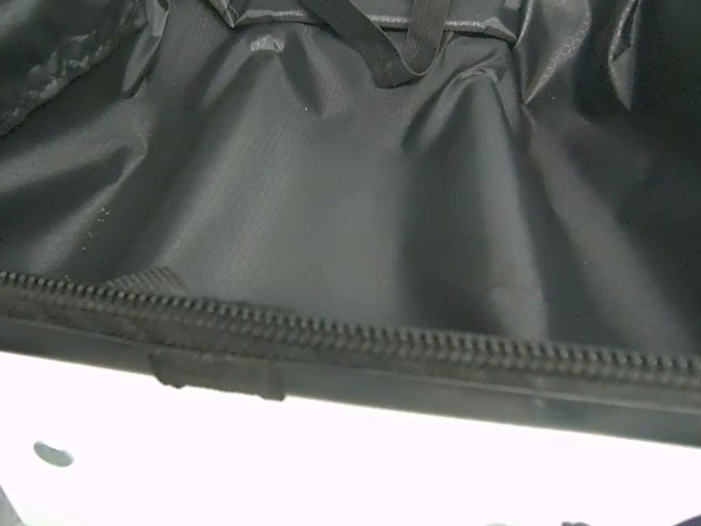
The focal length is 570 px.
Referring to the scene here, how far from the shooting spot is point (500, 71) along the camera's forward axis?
388 millimetres

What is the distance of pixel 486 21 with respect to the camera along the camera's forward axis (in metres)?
0.375

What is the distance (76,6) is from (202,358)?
235mm

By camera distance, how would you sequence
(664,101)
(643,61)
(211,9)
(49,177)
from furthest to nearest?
(211,9), (643,61), (664,101), (49,177)

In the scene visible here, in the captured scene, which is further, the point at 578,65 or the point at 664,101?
the point at 578,65

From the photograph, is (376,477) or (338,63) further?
(338,63)

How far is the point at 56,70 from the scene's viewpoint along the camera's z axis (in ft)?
0.822

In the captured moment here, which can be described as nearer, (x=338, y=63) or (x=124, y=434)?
(x=124, y=434)

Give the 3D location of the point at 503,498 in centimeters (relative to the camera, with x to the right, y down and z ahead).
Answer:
(3.0, 4.4, 12.2)

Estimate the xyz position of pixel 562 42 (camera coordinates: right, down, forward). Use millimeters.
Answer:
(131, -132, 373)

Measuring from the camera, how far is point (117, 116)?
290mm

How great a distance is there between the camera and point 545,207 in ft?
1.003

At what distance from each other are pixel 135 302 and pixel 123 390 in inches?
0.70

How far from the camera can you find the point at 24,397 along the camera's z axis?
118 mm

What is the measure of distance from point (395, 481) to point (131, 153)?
0.227 meters

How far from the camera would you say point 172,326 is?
10.2 cm

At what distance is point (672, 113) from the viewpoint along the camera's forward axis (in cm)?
30.6

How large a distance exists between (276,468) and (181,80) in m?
0.269

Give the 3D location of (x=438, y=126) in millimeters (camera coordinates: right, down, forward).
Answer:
(50, -77, 344)

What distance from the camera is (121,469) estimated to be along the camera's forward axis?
0.131 meters

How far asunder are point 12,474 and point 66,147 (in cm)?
16.6

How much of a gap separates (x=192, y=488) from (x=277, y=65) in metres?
0.287

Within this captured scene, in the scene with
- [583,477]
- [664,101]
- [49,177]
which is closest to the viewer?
[583,477]
